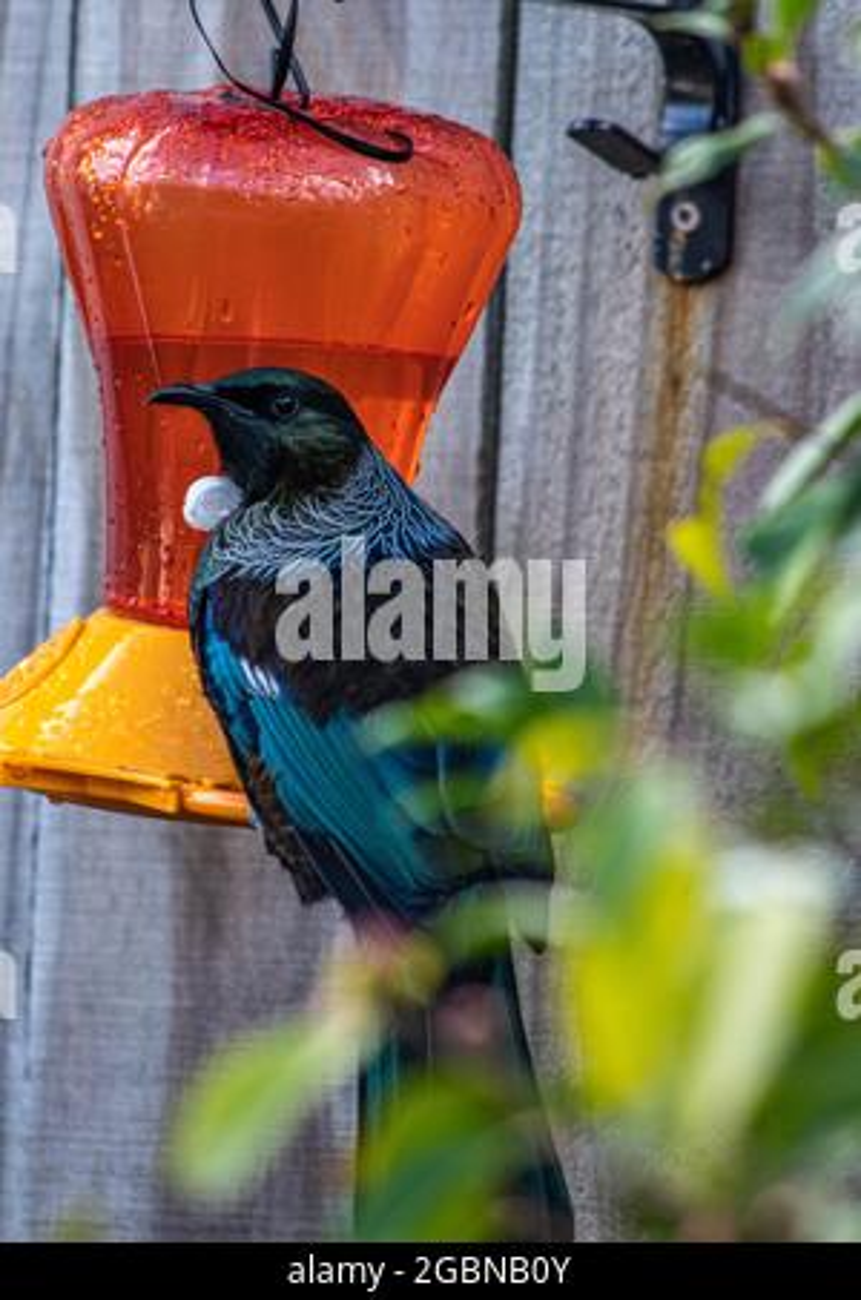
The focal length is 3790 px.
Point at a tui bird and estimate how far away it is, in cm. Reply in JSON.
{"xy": [331, 716], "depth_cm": 113.1}
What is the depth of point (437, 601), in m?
1.147
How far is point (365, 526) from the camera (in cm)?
116.1
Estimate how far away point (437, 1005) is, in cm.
111.2
